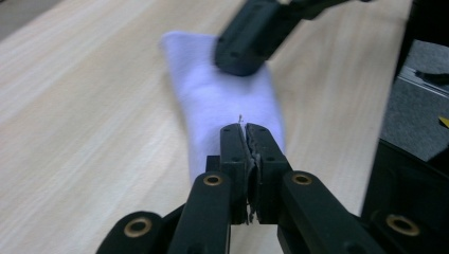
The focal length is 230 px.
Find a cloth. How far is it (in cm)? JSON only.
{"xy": [223, 98], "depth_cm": 11.5}
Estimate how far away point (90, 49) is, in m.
0.154
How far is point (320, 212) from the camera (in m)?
0.054
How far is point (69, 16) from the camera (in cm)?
16.6
